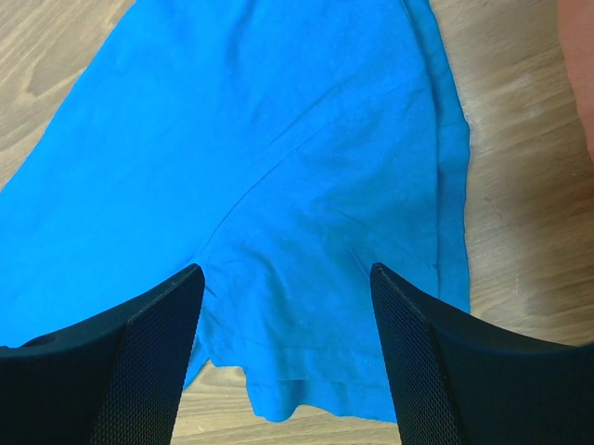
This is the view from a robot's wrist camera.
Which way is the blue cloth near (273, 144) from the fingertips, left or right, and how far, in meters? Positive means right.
-0.010

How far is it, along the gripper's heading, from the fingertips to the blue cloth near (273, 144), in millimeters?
111

